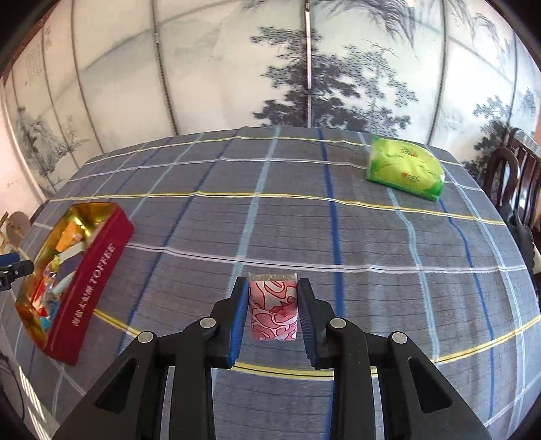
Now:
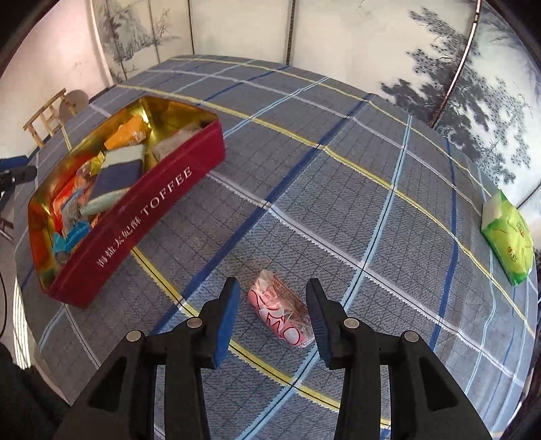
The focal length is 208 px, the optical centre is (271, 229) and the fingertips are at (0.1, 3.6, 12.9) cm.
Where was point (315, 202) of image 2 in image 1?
[195, 232]
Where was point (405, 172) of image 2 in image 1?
[269, 176]
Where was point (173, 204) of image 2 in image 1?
[110, 272]
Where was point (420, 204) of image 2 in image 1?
[286, 193]
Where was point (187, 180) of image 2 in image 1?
[114, 253]
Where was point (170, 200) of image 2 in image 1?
[107, 269]
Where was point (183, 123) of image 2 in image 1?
[103, 216]
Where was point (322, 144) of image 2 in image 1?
[196, 191]
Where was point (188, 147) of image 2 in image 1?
[105, 230]
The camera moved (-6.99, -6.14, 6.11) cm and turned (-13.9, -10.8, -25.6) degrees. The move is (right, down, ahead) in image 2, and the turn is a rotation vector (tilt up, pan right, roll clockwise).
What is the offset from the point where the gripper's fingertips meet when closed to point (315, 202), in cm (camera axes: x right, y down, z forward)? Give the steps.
In image 1: (195, 232)
Lens distortion: too large to triangulate
Estimated depth ~ 19.2 cm
Right of the camera = (x - centre x) * depth / focal length = (315 - 271) * 19.2 / 208 = 4.1 cm
Down from the camera = (y - centre y) * depth / focal length = (202 - 229) * 19.2 / 208 = -2.5 cm
From the fingertips = (right, down, depth) - fingertips = (4.1, -2.5, 19.2) - (0.1, 3.6, 12.9) = (4.0, -6.1, 6.3) cm
Would closing now pinch that exact spot? no
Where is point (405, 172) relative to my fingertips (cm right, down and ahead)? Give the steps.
In image 1: (269, 176)
Lens distortion: too large to triangulate
Estimated depth ~ 22.5 cm
Right of the camera ~ 17.6 cm
Down from the camera ~ -7.5 cm
From the fingertips = (right, down, depth) - fingertips = (17.6, -7.5, 22.5) - (0.1, 3.6, 12.9) = (17.5, -11.1, 9.6) cm
Would closing now pinch that exact spot? no
